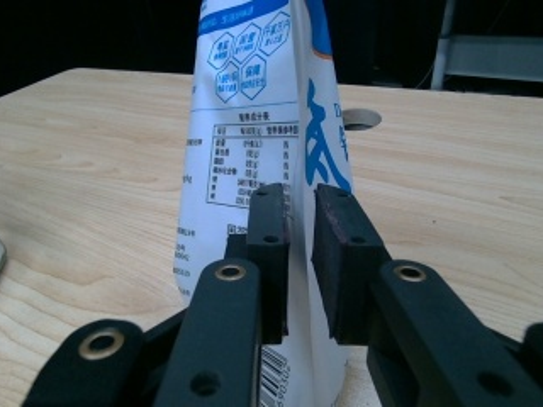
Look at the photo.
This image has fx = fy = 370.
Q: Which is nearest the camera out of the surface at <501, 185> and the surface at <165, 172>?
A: The surface at <501, 185> is the nearer one.
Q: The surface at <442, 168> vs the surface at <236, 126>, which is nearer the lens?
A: The surface at <236, 126> is nearer.
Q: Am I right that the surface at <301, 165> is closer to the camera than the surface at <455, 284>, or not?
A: yes
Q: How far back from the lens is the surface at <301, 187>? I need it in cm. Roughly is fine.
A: The camera is 10 cm from the surface at <301, 187>.
